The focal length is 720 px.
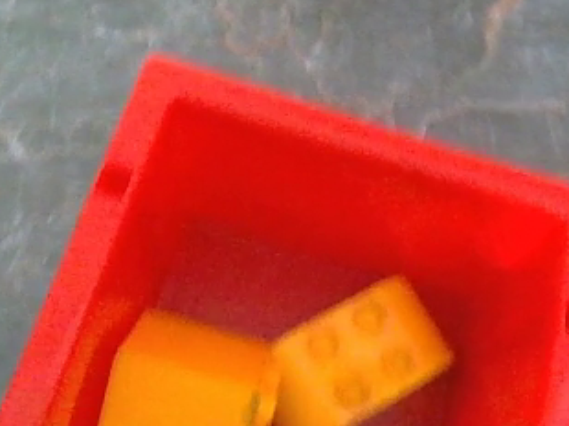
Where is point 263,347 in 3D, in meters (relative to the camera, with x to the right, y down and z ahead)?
(-0.006, 0.039, 0.208)

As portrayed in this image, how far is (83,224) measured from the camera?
161mm

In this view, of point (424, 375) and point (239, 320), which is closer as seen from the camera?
point (424, 375)

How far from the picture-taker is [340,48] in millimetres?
280

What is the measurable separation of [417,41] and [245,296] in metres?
0.125

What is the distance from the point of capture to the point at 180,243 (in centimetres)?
23.5

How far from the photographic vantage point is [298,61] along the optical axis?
276mm

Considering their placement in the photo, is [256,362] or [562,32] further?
[562,32]

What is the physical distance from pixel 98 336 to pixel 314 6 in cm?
17.0

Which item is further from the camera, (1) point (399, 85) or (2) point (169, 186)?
(1) point (399, 85)

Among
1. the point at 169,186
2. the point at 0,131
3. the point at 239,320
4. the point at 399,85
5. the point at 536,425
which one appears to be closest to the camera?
the point at 536,425

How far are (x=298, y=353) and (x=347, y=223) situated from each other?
0.134 ft

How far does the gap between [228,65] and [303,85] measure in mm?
29

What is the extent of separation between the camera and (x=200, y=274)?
0.771ft

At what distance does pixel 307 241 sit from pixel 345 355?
3.8 cm

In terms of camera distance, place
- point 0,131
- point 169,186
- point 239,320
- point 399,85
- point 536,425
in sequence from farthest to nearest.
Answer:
point 399,85
point 0,131
point 239,320
point 169,186
point 536,425

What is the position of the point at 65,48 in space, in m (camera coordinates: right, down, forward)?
(-0.078, -0.059, 0.268)

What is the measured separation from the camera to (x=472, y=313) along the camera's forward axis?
8.89 inches

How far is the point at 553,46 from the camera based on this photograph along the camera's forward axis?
291 mm

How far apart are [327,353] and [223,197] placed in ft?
0.181

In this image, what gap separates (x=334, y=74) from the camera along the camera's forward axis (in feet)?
0.902

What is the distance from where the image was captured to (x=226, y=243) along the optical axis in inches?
9.41

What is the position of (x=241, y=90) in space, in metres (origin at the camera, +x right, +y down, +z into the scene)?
(-0.010, -0.029, 0.176)
